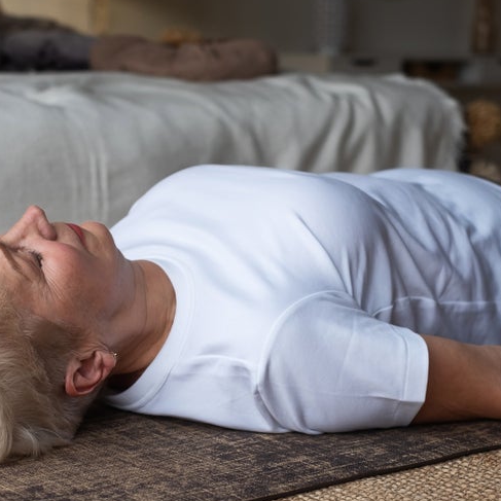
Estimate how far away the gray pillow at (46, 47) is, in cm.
327.9
